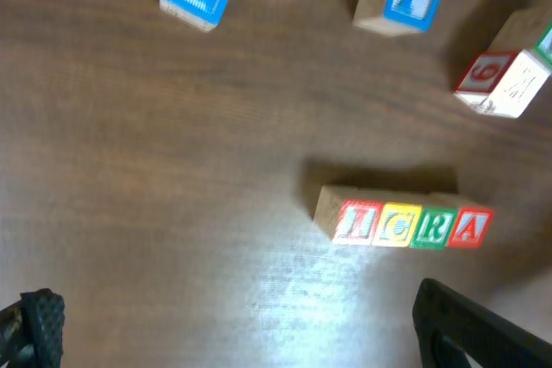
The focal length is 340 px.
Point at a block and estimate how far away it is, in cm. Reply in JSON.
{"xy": [504, 78], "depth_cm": 20.3}
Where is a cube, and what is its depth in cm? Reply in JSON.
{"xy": [530, 30], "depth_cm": 20.5}
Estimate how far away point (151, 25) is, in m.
0.184
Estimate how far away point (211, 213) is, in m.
0.228
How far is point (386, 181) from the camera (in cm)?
24.7
